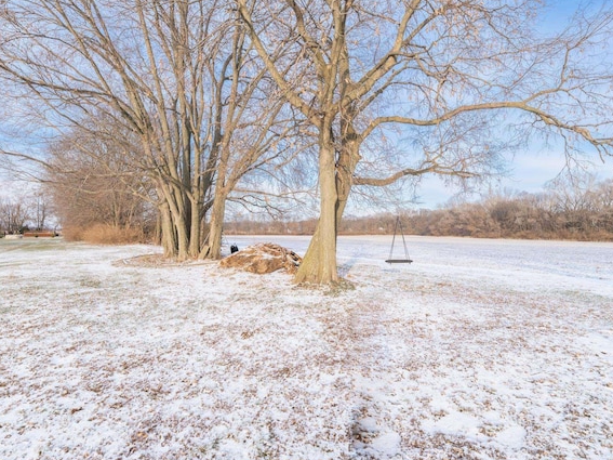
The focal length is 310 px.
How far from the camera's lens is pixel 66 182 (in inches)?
450

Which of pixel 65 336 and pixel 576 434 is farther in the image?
pixel 65 336

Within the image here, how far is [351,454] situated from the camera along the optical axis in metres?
1.97

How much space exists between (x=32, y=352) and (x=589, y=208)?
52066 mm

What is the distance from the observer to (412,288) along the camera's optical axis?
755 cm

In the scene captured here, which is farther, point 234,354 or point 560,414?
point 234,354

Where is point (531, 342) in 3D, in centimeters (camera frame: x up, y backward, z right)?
(-146, -395, 292)

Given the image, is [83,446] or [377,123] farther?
[377,123]

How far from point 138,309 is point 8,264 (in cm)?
976

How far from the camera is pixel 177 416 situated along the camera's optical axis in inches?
93.4

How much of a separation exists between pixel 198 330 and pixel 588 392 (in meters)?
4.30

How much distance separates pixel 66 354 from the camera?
3500 mm

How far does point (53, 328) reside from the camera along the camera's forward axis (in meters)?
4.36

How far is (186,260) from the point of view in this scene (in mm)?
11977

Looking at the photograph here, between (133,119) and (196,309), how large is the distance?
865 cm

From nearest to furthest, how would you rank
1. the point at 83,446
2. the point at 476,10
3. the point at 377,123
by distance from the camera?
the point at 83,446 → the point at 476,10 → the point at 377,123

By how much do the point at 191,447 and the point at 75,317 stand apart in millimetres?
3975

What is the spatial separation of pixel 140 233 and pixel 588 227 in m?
50.5

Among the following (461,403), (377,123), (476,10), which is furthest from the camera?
(377,123)

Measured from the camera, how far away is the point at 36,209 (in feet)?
211

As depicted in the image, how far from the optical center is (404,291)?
7.12 meters

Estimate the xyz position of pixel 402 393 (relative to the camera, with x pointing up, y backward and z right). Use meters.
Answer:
(-1.44, -2.72, 0.85)

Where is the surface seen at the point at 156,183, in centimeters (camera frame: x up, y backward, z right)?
(176, -1203, -569)
